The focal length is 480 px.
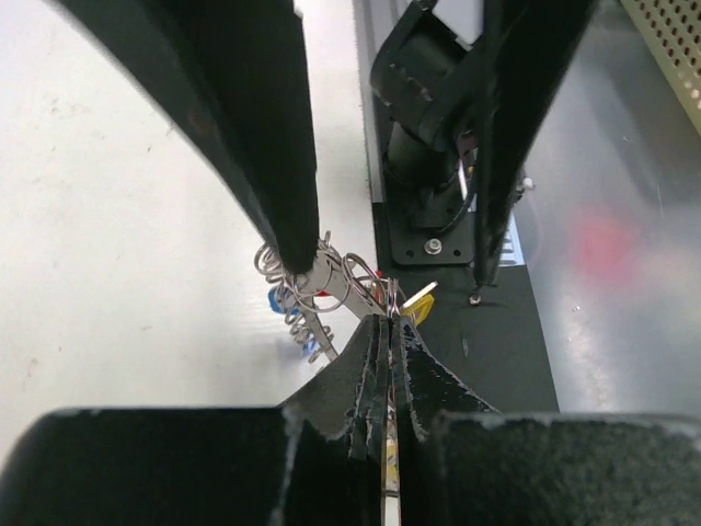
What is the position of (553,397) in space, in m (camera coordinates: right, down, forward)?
(0.156, 0.103, 0.350)

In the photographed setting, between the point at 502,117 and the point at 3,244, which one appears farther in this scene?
the point at 3,244

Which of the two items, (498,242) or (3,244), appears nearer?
(498,242)

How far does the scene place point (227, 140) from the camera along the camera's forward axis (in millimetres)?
96

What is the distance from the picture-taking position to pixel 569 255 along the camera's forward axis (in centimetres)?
40.6

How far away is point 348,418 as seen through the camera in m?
0.072

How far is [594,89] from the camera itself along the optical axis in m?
0.498

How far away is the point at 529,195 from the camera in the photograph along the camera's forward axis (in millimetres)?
429

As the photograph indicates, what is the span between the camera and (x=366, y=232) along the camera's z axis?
0.390 meters

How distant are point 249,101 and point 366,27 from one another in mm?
443

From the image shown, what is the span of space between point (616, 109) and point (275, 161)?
1.662 ft

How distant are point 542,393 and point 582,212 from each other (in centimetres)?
18.2

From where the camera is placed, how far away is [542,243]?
40.8 cm

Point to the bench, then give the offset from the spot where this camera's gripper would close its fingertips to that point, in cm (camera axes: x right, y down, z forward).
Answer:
(670, 274), offset (28.2, -0.9, 26.0)

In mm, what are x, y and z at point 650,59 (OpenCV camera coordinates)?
(355, -241, 529)

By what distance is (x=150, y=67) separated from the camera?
3.37 inches

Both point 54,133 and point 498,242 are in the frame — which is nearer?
point 498,242

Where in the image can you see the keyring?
[311, 283]

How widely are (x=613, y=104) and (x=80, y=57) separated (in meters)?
0.526
